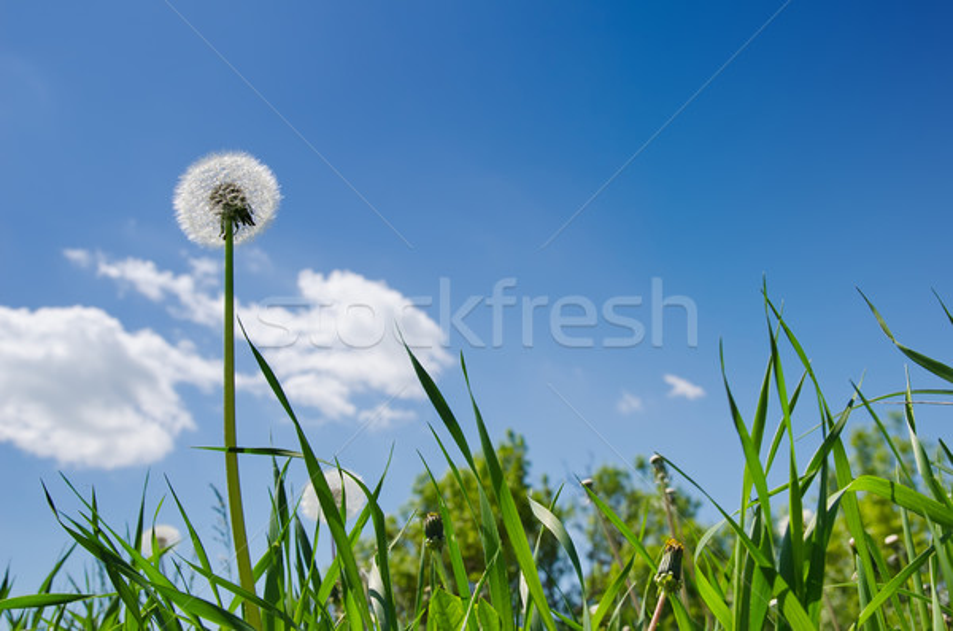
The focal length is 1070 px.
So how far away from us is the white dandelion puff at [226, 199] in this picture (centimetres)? That's 47.5 cm.
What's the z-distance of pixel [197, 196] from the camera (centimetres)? Maybe 48.7 cm.
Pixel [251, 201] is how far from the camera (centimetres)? That's 47.6 cm.
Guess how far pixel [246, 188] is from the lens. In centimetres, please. Maybe 47.8 cm.
